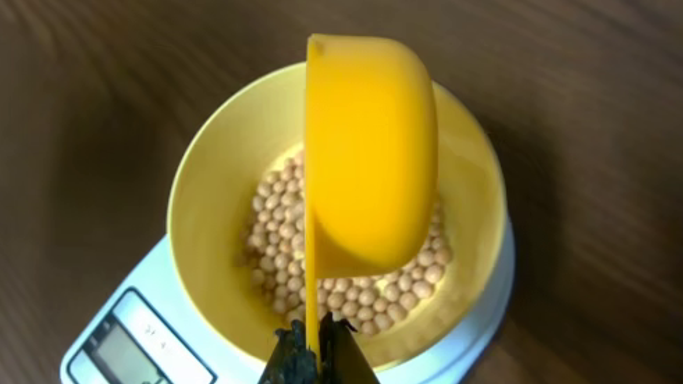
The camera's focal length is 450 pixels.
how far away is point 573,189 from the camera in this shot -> about 23.7 centimeters
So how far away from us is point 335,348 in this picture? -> about 7.9 centimeters
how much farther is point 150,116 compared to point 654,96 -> about 3.9 centimeters
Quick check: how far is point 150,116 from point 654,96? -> about 29.2 centimeters
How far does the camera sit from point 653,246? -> about 22.2 centimeters
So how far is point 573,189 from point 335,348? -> about 19.9 centimeters
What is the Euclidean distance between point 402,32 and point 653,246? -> about 17.8 centimeters
